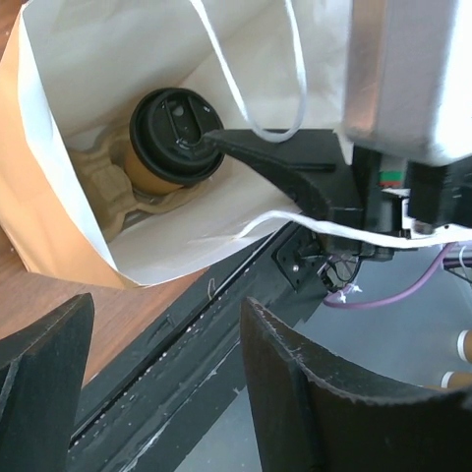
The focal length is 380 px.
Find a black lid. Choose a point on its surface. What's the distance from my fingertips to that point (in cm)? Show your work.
Where the fingertips would meet: pixel (165, 302), depth ≈ 14.8 cm
Black lid: pixel (172, 118), depth ≈ 32.4 cm
Forward = object depth − fingertip depth = 32.4 − 14.8 = 17.6 cm
Right of the fingertips ≈ -0.3 cm
Down from the fingertips ≈ -12.7 cm
Distance = √(forward² + right² + down²) = √(17.6² + (-0.3)² + (-12.7)²) = 21.7 cm
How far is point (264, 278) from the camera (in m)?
0.52
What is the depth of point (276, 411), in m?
0.09
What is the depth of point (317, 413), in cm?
6.4
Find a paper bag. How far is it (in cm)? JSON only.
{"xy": [83, 59], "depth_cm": 23.3}
